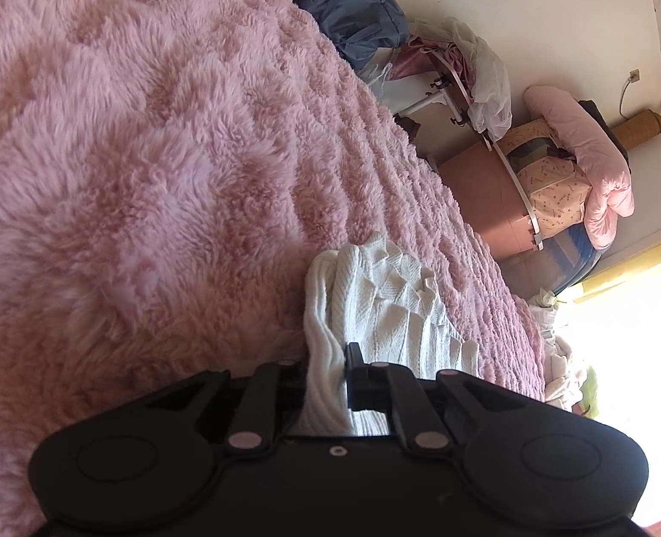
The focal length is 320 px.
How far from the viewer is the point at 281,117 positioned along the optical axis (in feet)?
0.72

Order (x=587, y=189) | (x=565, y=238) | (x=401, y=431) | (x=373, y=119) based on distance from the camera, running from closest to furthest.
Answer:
(x=401, y=431)
(x=373, y=119)
(x=587, y=189)
(x=565, y=238)

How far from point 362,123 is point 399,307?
0.956ft

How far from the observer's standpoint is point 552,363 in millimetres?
1239

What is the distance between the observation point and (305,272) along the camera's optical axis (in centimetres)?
18.7

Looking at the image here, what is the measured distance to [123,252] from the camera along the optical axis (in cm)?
9.8

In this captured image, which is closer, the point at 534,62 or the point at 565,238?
the point at 534,62

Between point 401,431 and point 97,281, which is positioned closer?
point 401,431

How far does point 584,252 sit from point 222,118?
5.936ft

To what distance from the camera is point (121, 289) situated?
9.4 cm

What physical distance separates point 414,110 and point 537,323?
119.4cm

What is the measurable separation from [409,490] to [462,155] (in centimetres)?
175.5

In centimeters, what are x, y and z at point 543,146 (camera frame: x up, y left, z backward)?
(57.9, -99.5, -116.3)

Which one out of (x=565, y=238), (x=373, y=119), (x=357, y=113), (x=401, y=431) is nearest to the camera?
(x=401, y=431)

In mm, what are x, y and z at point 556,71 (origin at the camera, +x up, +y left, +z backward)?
(1068, -1202, -1120)

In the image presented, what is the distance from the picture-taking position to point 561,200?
112.5cm

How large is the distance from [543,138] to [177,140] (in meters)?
1.62

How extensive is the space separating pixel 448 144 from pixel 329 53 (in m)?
1.35

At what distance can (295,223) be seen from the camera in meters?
0.20

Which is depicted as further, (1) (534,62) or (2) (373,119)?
(1) (534,62)

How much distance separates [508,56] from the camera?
3.675 feet

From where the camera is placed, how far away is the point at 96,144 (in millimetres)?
94

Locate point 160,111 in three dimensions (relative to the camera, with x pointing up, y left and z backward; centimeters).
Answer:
(7.7, 8.4, -12.6)
